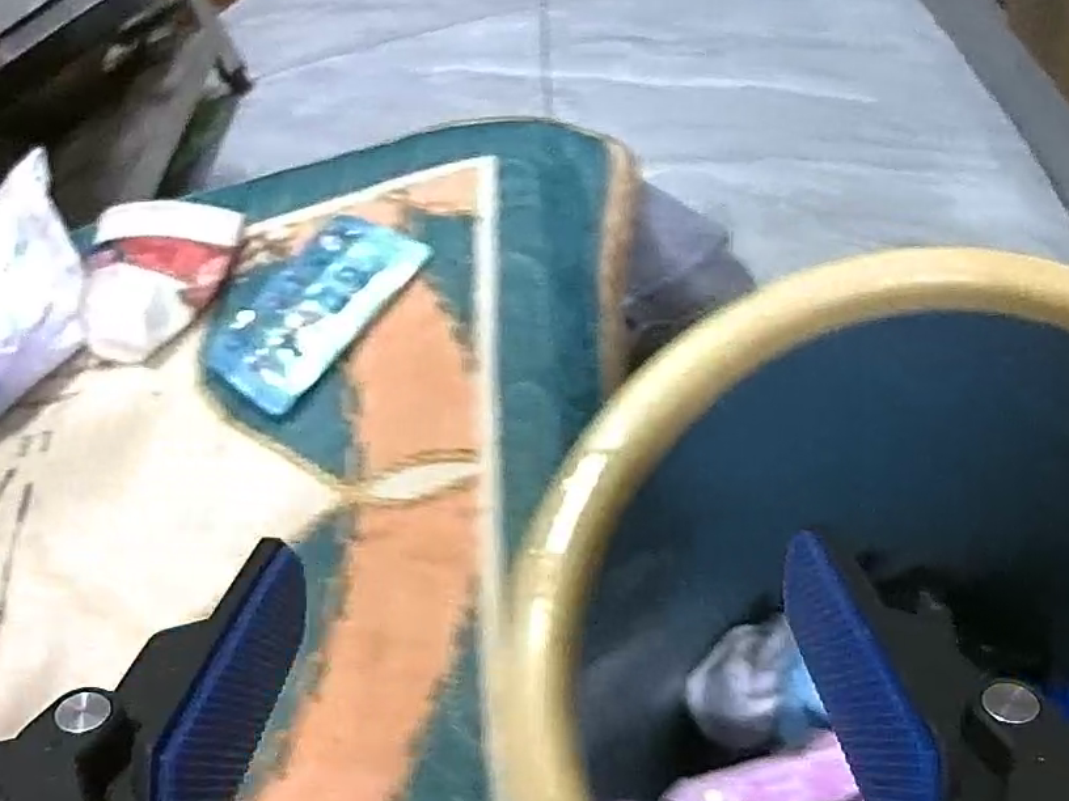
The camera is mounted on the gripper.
Before I go further, how long is the blue pill blister pack? Tell me briefly. Answer: Somewhere around 0.099m.
Camera-to-trash bin at (x=1009, y=423) range? Tell me briefly. Answer: Depth: 0.269m.
If I drew a straight line from the blue pill blister pack at (x=311, y=310) to the trash bin at (x=1009, y=423), how long would it be? Tell me briefly. Answer: Around 0.288m, point to point.
